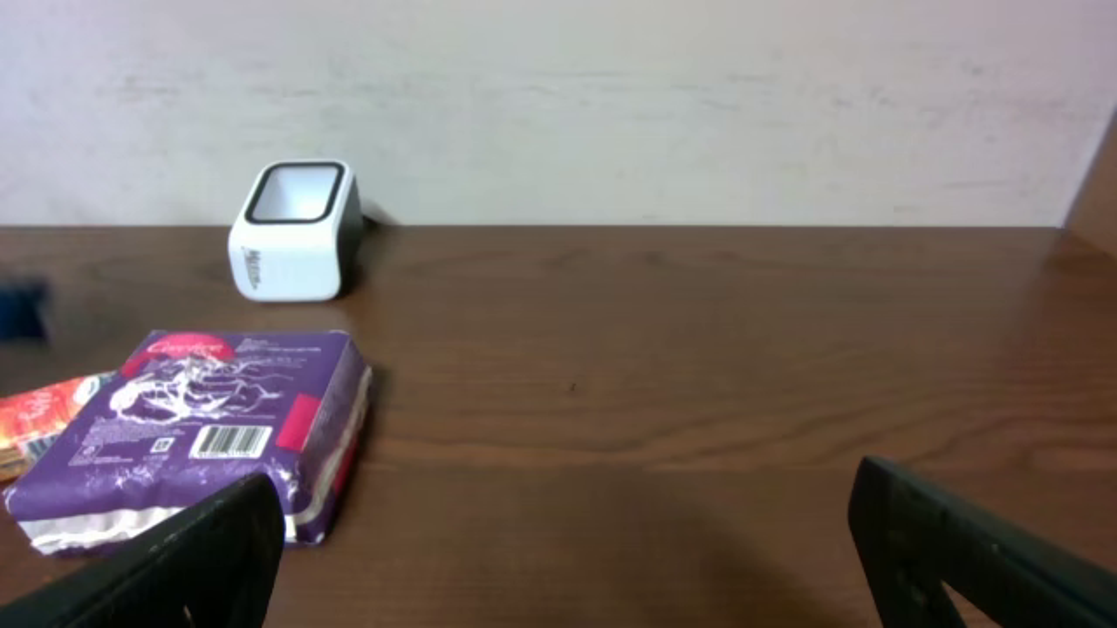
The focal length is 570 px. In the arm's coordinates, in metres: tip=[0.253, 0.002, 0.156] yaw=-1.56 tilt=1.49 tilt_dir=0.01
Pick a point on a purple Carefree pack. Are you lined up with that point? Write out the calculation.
Purple Carefree pack: at (222, 407)
Where the gripper would land if lowered vertically: below the image
Error right in the image: about -0.162 m
Error up in the image: about 0.149 m
Image right, in the arm's axes = (cos(yaw), sin(yaw)) = (cos(-1.56), sin(-1.56)) = (0.011, -1.000)
Image up, in the arm's axes = (-sin(yaw), cos(yaw)) = (1.000, 0.011)
Move = error right * image right + error up * image up = -0.162 * (0.011, -1.000) + 0.149 * (1.000, 0.011) = (0.147, 0.164) m
New position = tip + move = (0.253, 0.002) + (0.147, 0.164) = (0.400, 0.166) m
Distance to move = sqrt(0.147^2 + 0.164^2) = 0.220 m
Lined up (within 0.02 m)? 0.220 >= 0.02, so no
